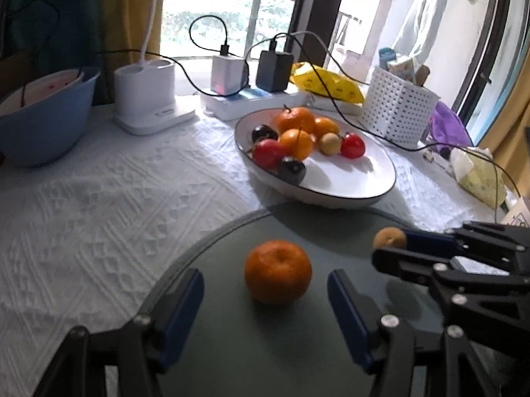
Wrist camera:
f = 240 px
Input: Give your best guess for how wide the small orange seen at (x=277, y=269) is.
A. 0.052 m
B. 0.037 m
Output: B
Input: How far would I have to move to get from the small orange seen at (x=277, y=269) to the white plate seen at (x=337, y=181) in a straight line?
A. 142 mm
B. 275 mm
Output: A
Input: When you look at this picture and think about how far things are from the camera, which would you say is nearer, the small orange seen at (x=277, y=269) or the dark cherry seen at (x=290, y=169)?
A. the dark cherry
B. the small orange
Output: B
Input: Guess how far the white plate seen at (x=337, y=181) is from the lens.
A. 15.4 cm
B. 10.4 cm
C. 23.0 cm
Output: C
